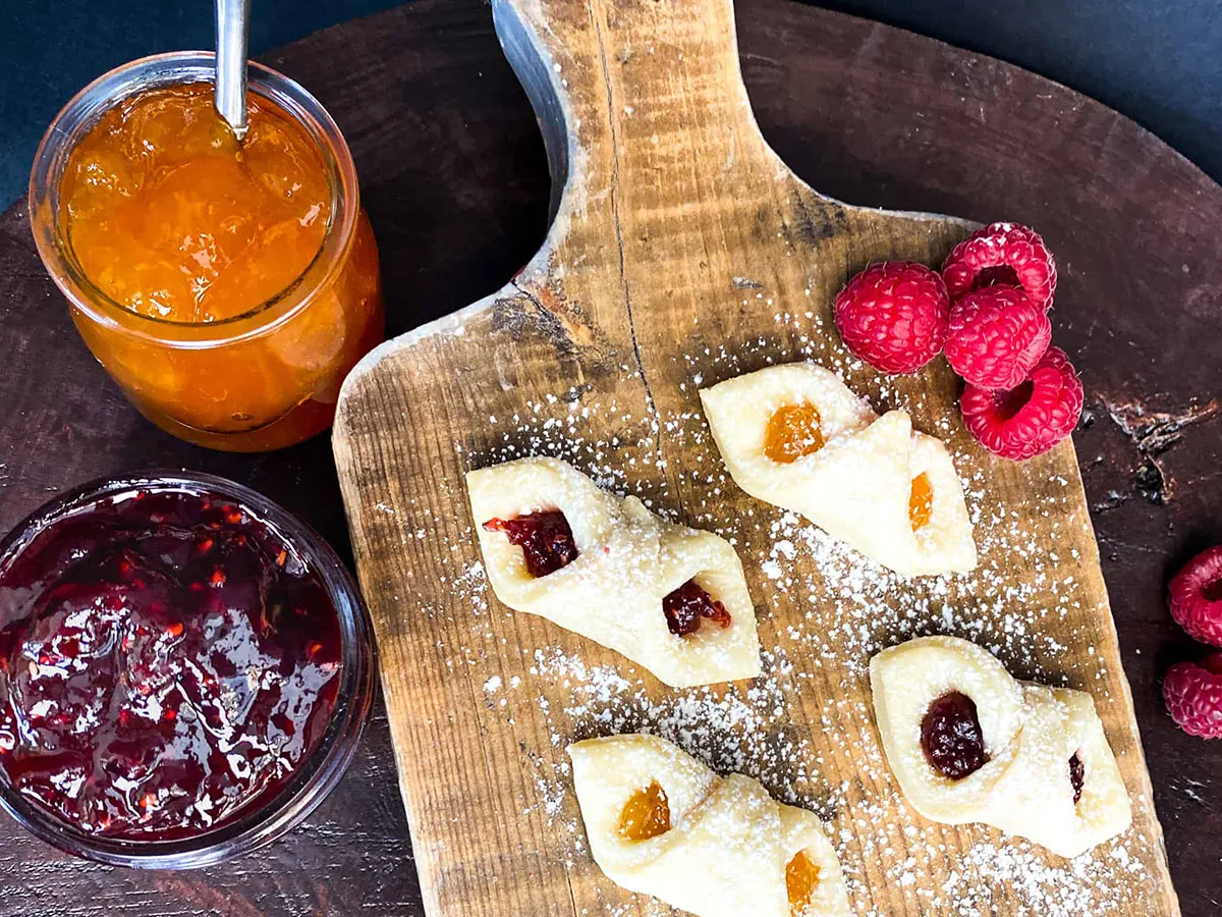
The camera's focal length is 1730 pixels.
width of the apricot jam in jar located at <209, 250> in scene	0.071 m
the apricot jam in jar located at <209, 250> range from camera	0.290 m
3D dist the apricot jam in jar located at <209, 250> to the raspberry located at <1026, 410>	0.155 m
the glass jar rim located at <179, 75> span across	0.056 m
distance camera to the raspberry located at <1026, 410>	0.332 m
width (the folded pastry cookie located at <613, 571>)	0.027 m
